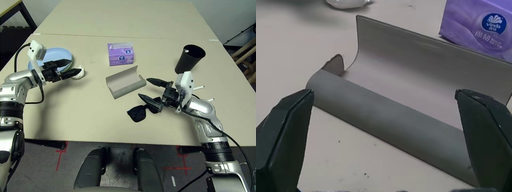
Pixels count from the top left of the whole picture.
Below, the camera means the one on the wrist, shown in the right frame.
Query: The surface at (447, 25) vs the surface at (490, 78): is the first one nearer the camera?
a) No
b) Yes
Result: a
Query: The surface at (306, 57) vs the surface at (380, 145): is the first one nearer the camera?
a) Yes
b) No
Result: b
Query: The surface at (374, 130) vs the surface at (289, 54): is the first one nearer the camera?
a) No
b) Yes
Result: b
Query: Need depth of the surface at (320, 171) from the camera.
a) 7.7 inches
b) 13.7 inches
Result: a
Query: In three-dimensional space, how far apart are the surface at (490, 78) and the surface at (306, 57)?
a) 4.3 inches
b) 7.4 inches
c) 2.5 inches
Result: b
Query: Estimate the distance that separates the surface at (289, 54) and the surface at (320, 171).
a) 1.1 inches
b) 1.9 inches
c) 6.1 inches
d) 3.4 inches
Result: c
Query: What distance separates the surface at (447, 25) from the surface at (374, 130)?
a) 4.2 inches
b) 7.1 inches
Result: b
